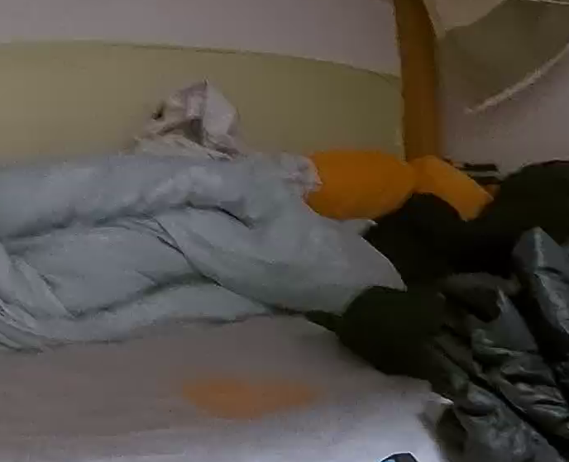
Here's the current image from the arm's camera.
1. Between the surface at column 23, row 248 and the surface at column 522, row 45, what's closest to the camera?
The surface at column 23, row 248
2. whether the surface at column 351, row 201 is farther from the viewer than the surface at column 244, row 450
Yes
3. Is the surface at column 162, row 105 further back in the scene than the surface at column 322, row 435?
Yes
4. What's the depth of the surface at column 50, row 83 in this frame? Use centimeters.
Around 98.2 cm
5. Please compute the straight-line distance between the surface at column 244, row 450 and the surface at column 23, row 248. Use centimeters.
Around 46.1 cm
